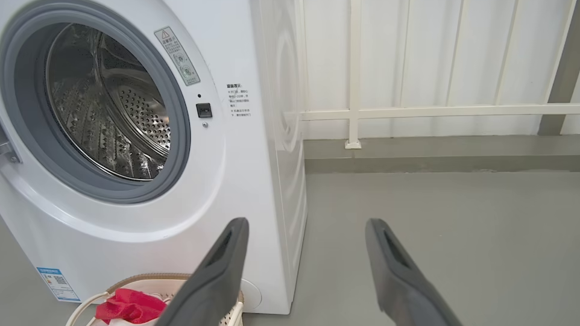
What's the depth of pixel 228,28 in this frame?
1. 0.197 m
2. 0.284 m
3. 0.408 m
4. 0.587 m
3
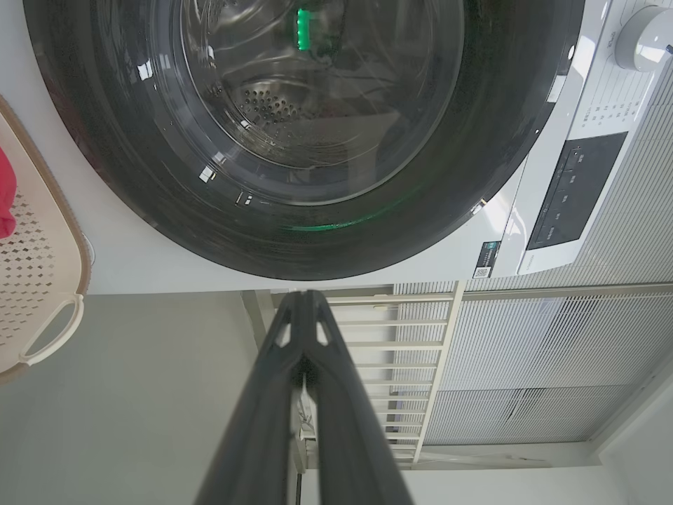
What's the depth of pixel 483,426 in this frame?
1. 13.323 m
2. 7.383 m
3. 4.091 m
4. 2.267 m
4
